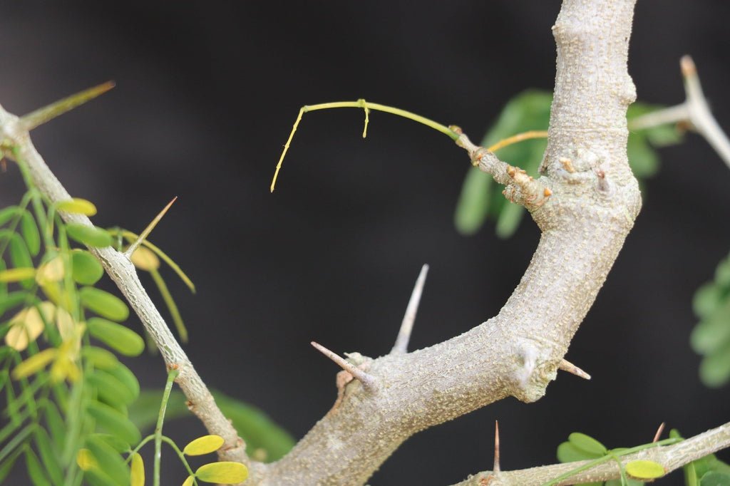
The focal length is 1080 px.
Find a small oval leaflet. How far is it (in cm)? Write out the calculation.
Pixel: (116, 336)
Edge pixels: (86, 321), (143, 350)
Size in pixels = √((143 - 86)² + (350 - 321)²) = 64 px
Real size ≈ 1.3 cm
Depth = focal length · real size / size in pixels = 1080 · 1.3 / 64 = 21.9 cm
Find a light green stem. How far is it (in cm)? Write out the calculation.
Pixel: (366, 108)
Edge pixels: (289, 134), (455, 128)
Size in pixels = √((455 - 289)² + (134 - 128)²) = 166 px
Real size ≈ 3.9 cm
Depth = focal length · real size / size in pixels = 1080 · 3.9 / 166 = 25.4 cm
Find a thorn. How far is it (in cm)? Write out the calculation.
Pixel: (63, 105)
Edge pixels: (21, 125), (114, 83)
Size in pixels = √((114 - 21)² + (125 - 83)²) = 102 px
Real size ≈ 2.0 cm
Depth = focal length · real size / size in pixels = 1080 · 2.0 / 102 = 21.2 cm
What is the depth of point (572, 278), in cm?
24.8
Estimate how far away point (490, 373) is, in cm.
24.7
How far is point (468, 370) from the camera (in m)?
0.248
